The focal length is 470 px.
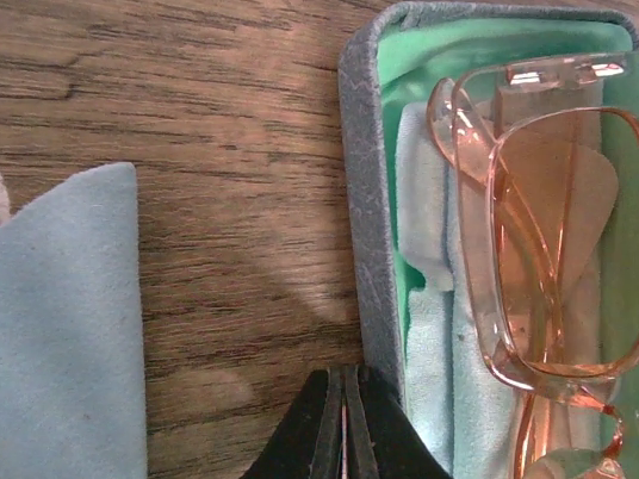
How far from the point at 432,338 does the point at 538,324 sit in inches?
1.09

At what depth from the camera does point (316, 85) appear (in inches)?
3.50

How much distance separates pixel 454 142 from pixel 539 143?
0.021 m

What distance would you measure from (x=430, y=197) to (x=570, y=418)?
0.069 meters

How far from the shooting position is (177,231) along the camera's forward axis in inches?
3.27

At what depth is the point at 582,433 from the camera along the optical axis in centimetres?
11.6

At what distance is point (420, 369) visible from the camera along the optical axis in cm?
9.9

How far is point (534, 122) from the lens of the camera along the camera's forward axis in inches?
3.90

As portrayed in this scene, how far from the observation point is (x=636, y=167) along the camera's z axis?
10.8 cm

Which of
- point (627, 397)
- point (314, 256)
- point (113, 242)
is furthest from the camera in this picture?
point (627, 397)

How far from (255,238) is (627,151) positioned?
90 millimetres

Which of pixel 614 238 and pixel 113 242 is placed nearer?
pixel 113 242

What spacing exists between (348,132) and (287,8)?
2.5 cm

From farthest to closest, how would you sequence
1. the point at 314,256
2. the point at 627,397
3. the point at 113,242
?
the point at 627,397 > the point at 314,256 > the point at 113,242

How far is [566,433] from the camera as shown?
0.375 feet

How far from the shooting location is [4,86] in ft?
0.233

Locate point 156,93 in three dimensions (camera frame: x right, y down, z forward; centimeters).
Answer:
(-2.7, -2.5, 7.9)

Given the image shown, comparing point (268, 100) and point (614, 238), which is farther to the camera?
point (614, 238)

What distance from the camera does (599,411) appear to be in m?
0.116

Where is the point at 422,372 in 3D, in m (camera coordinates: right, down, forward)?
(0.022, 0.028, 0.100)

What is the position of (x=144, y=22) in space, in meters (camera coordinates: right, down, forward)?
(-0.029, -0.036, 0.077)

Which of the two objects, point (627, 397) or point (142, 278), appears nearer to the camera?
point (142, 278)

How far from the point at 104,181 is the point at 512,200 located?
0.079 metres
